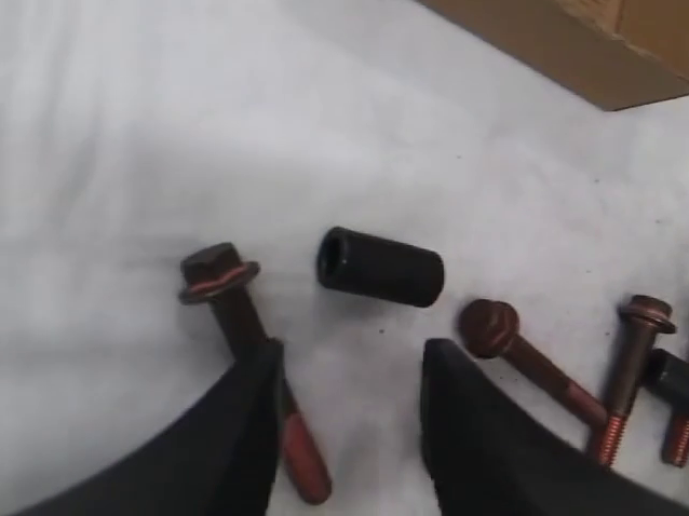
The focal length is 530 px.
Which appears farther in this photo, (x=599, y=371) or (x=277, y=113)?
(x=599, y=371)

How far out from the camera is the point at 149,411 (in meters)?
0.13

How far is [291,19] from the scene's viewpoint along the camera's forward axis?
151 millimetres

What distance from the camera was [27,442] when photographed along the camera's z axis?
0.12 m

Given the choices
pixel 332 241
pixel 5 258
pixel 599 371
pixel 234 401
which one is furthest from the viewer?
pixel 599 371

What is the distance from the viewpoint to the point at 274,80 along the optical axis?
149 millimetres

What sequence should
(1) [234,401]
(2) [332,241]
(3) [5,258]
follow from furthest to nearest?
(2) [332,241] > (3) [5,258] > (1) [234,401]

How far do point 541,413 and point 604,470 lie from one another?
0.431 ft

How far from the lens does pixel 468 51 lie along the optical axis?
0.18 metres

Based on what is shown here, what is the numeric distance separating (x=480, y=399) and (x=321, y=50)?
112mm

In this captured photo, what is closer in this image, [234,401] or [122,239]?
[234,401]

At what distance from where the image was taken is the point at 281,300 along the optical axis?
14.9 cm

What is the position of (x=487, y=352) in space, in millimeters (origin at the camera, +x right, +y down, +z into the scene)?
(45, 29, 168)

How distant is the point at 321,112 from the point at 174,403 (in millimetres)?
89

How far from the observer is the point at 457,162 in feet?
0.59

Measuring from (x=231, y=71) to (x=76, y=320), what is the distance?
0.07m

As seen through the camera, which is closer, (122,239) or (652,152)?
(122,239)

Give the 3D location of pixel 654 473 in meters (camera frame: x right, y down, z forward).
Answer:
(0.127, 0.088, 0.223)

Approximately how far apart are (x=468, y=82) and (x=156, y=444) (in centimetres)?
15.2

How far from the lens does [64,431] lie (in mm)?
125

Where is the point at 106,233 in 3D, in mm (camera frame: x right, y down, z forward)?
(-57, -6, 129)

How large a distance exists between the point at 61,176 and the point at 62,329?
3.6 cm

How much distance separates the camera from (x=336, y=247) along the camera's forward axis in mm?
150
